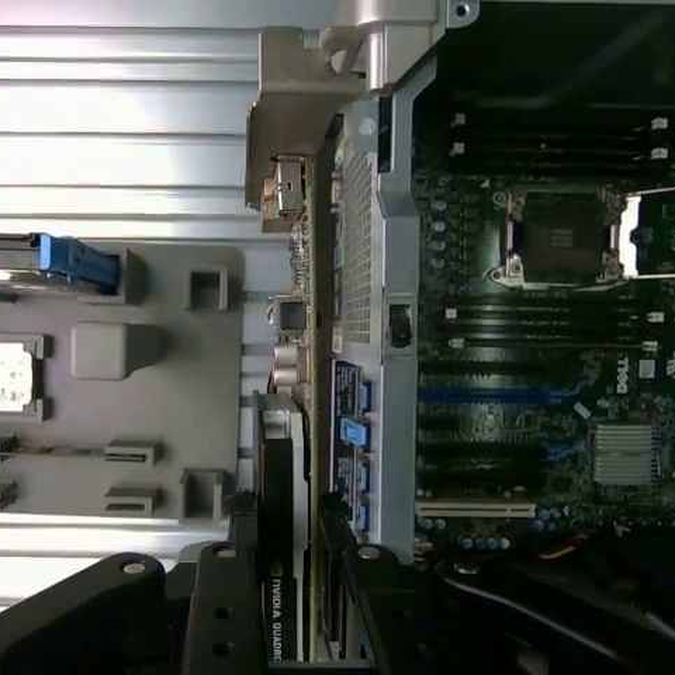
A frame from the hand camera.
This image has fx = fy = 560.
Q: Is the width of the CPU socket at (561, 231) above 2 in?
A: Yes
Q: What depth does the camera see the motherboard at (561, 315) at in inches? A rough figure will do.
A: 16
